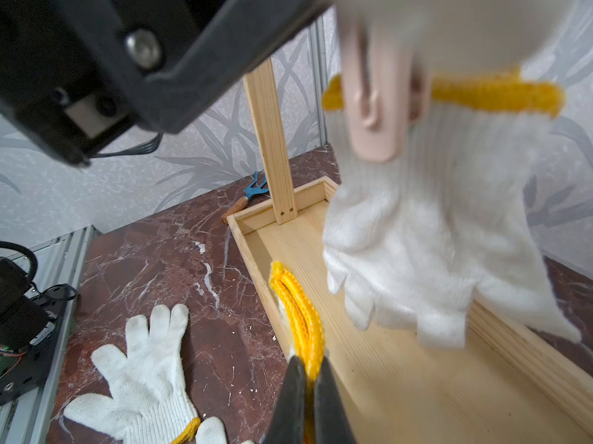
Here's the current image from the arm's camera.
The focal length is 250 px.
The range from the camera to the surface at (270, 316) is 326 mm.
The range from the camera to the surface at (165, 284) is 475 mm.
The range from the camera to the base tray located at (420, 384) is 278 mm.
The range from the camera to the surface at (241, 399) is 308 mm.
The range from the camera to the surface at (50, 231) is 653 mm.
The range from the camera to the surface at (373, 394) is 279 mm.
